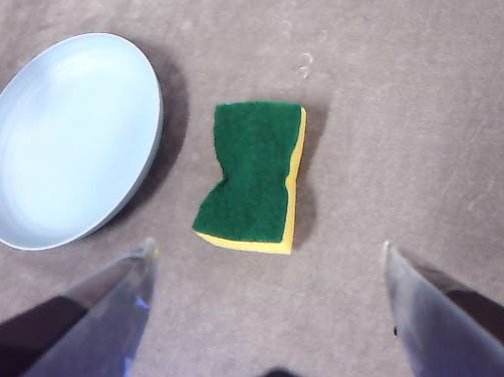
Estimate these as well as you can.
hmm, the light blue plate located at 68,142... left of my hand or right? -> left
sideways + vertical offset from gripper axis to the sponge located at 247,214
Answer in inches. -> left: 0.6 in, down: 2.5 in
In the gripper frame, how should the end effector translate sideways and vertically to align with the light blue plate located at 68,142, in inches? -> left: 7.2 in, down: 2.2 in
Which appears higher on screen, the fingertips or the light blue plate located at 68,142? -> the light blue plate located at 68,142
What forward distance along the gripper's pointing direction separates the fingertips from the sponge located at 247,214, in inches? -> about 5.9 in
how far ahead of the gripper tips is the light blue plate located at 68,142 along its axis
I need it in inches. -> about 10.9 in
